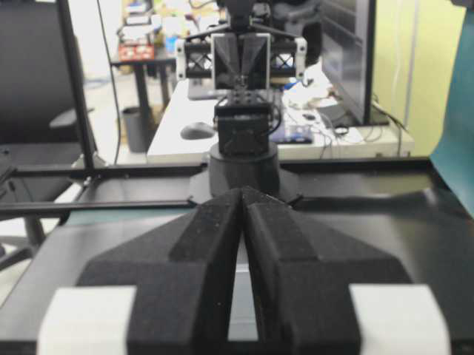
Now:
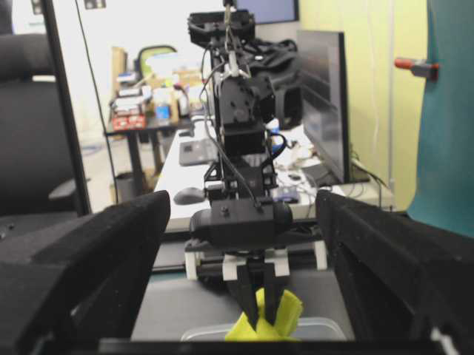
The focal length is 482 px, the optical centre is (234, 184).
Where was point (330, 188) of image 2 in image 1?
[346, 131]
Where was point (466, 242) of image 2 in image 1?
on the gripper
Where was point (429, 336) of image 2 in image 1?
on the gripper
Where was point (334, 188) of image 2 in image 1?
[350, 131]
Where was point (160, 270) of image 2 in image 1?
[163, 205]
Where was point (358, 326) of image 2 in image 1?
on the gripper
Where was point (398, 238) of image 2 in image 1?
on the gripper
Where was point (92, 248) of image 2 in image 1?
on the gripper
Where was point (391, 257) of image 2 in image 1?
on the gripper
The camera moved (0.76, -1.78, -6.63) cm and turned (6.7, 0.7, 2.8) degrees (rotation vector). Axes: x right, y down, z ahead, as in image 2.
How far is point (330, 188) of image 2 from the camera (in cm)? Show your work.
Match in image 1: (346, 131)
Lens distortion: small
Without the rotation = (346, 131) rotated by (-6.7, -0.7, -2.8) degrees = (338, 182)
Disparity in x = 338 - 330 = 8 px, too small to triangulate
Depth by eye ≈ 126.0 cm
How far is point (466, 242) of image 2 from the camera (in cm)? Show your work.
Match in image 1: it moves with the camera, so can't triangulate
Depth by eye ≈ 9.3 cm
